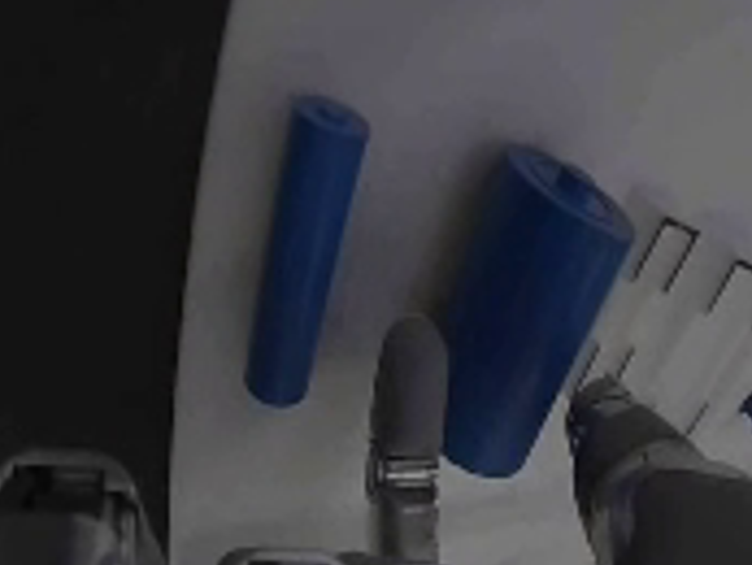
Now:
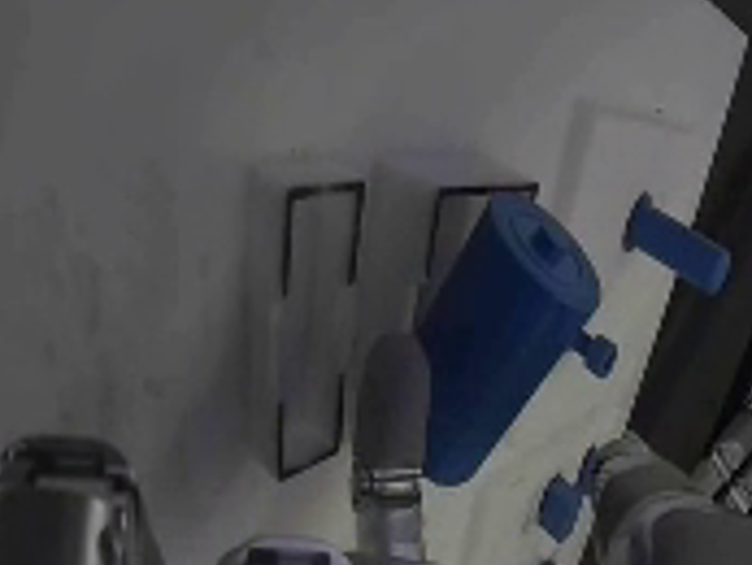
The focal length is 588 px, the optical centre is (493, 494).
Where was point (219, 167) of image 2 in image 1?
[622, 172]
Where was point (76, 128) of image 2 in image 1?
[569, 100]
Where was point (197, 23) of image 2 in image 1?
[649, 77]
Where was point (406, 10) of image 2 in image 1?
[745, 124]
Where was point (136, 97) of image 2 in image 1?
[604, 102]
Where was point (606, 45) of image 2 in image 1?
out of view
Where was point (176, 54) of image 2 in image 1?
[632, 89]
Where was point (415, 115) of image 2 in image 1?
[725, 195]
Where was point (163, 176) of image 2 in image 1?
[595, 159]
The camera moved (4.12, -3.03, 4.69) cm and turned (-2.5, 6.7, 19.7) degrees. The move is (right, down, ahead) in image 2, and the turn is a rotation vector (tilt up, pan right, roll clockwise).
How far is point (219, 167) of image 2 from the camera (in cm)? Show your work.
In image 1: (622, 172)
Lens distortion: too large to triangulate
Depth by eye ≈ 9.3 cm
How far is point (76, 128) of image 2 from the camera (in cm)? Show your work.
In image 1: (569, 100)
Lens distortion: too large to triangulate
Depth by eye ≈ 6.9 cm
